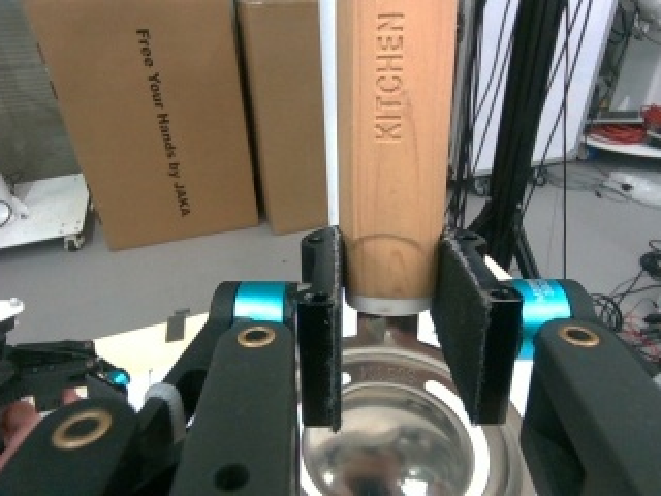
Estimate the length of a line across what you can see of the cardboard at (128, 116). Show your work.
Actual span ≈ 61.8 cm
Edges: (66, 125), (240, 100)
Span in the image = √((240 − 66)² + (125 − 100)²) = 176 px
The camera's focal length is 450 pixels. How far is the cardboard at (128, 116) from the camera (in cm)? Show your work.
Depth = focal length × actual span ÷ span in the image = 450 × 61.8 ÷ 176 = 158.0 cm
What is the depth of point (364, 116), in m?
0.094
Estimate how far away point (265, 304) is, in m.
0.082
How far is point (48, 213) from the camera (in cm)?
202.3
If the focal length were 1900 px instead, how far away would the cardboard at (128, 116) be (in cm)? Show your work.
Depth = focal length × actual span ÷ span in the image = 1900 × 61.8 ÷ 176 = 667.2 cm
